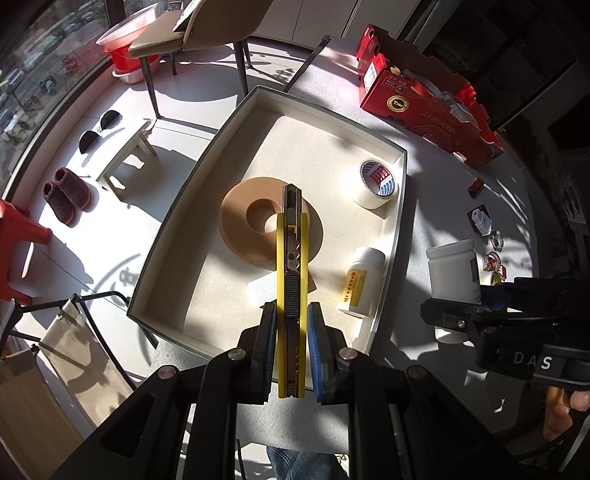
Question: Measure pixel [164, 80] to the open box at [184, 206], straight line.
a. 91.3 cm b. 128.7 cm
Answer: b

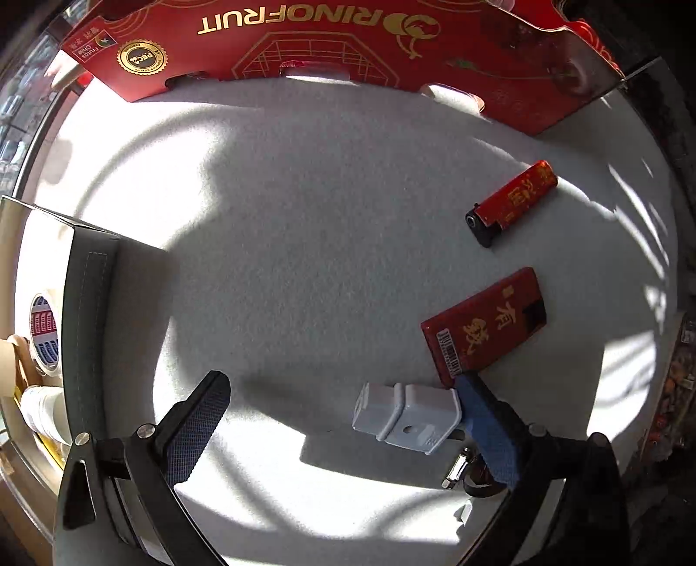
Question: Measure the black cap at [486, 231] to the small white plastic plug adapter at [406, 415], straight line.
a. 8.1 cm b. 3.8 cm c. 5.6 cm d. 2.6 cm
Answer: a

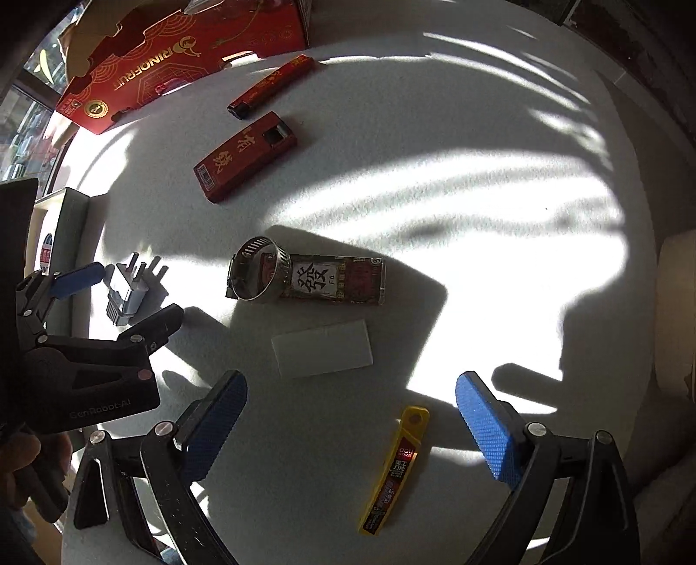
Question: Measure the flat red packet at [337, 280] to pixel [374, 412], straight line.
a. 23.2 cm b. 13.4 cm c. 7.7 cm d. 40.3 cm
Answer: c

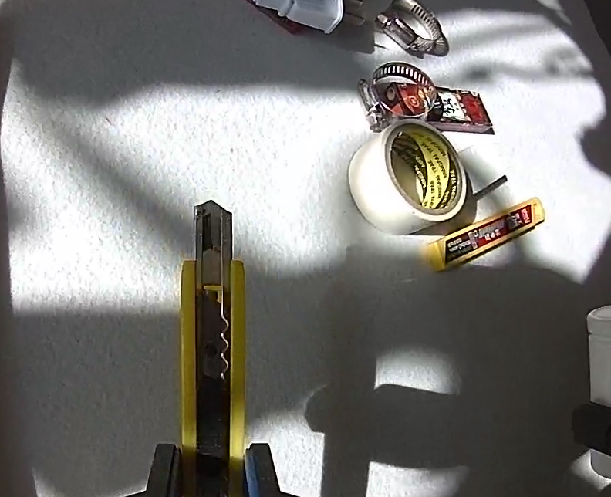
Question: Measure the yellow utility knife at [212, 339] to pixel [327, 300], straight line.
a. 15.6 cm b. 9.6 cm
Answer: b

